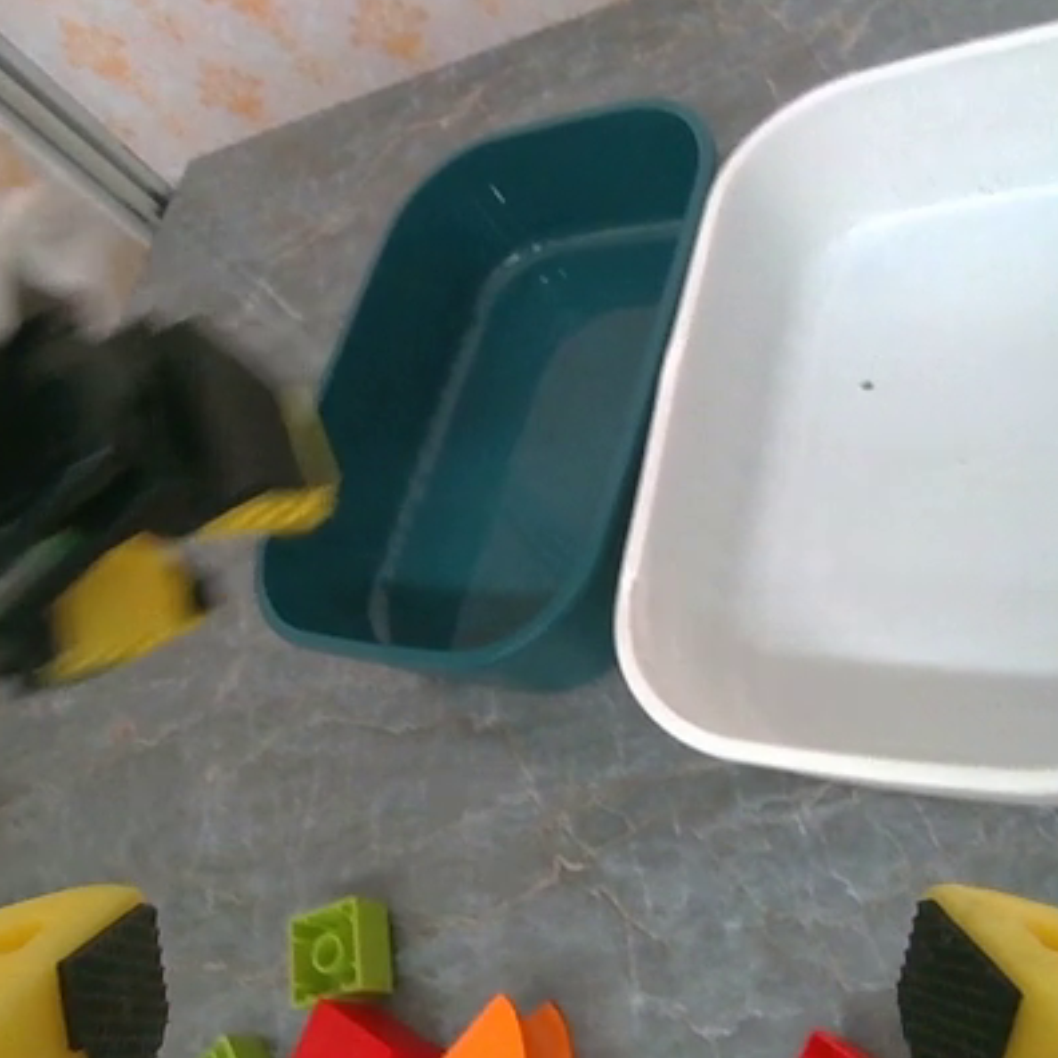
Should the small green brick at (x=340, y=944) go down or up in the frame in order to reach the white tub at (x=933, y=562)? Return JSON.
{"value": "up"}

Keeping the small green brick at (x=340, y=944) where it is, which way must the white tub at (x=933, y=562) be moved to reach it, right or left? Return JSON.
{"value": "left"}

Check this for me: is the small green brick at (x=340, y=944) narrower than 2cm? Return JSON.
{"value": false}

